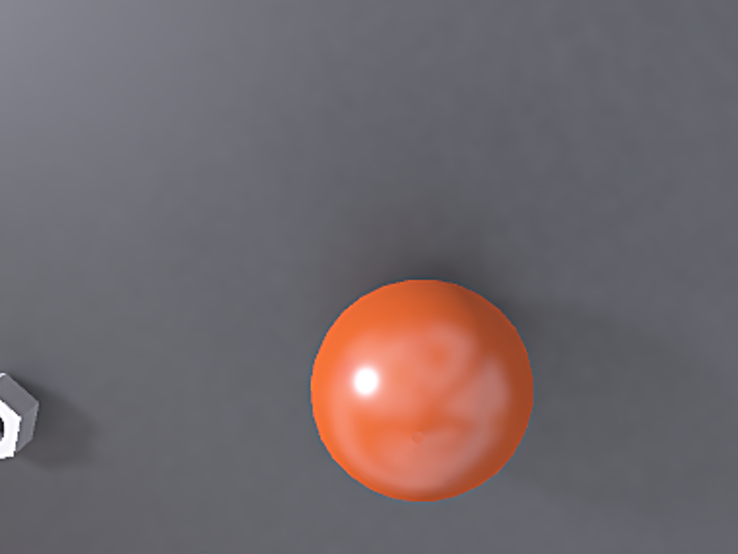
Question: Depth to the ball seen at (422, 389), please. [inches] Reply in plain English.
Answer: Its depth is about 5.7 inches.

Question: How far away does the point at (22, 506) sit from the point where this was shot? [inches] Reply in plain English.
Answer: That's 8.1 inches.

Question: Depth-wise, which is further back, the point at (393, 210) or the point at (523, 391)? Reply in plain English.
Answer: My answer is the point at (393, 210).

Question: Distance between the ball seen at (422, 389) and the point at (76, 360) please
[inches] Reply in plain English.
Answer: roughly 3.5 inches

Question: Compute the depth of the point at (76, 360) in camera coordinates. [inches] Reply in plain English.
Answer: 7.7 inches or so.

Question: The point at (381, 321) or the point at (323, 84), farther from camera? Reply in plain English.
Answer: It would be the point at (323, 84).

